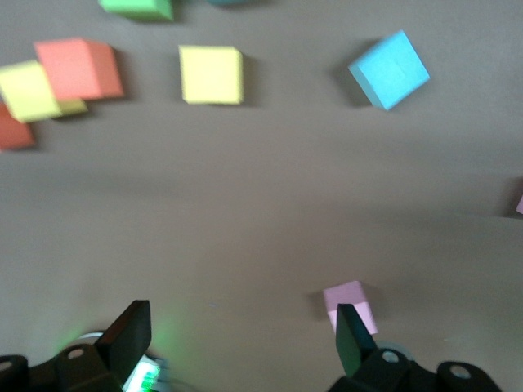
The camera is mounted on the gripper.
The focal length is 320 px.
In reality, the yellow block at <211, 69> is 71 millimetres wide.
Comparing the pink matte foam cube at <347, 293> and the light blue block at <389, 71>, the more distant object is the pink matte foam cube.
The camera is separated from the orange block at <80, 69> by 373 millimetres.
